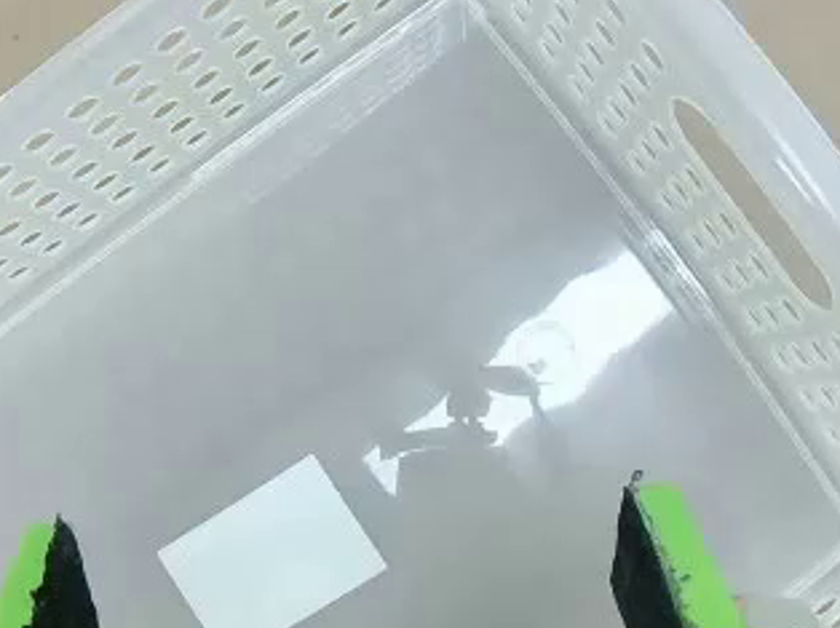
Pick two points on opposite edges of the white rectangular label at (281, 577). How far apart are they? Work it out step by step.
Real size ≈ 3.6 cm
Edge pixels: (235, 503), (308, 619)
Apparent size = sqrt((308 - 235)^2 + (619 - 503)^2) = 137 px
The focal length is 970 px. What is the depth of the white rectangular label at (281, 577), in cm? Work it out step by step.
Distance = focal length * real size / apparent size = 970 * 3.6 / 137 = 25.5 cm
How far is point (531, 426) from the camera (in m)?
0.233
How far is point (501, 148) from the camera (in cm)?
24.4
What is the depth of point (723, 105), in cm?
16.9
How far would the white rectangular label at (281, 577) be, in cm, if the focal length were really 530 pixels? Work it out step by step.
Distance = focal length * real size / apparent size = 530 * 3.6 / 137 = 13.9 cm
